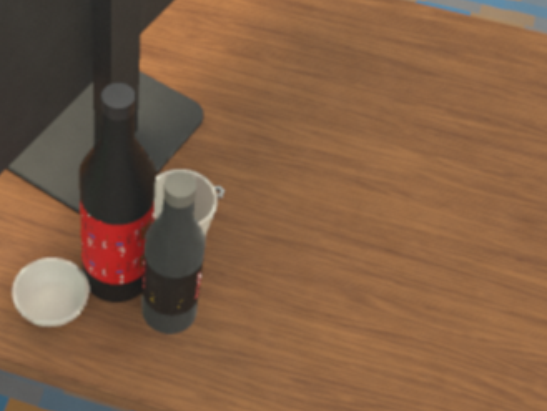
(1) Camera distance of the bottle at (173,258)? In m, please. Round it.
Solution: 1.1 m
(2) What distance separates the point at (311,59) from the camera? In m, please. Round it.
Solution: 1.4 m
(3) Let me know the depth of the bowl at (50,292). In m, please. Round it.
Solution: 1.2 m
(4) When you look at this picture and think about how far things are from the camera, which would you say is nearer, the point at (137,253) or the point at (82,128)?
Solution: the point at (137,253)
(5) Measure the straight-line distance from the point at (481,27) to the bottle at (173,258). In m, please. Round it.
Solution: 0.7 m
(6) How far into the scene is the point at (82,100), counting from the camera? In m, please. Round it.
Solution: 1.3 m
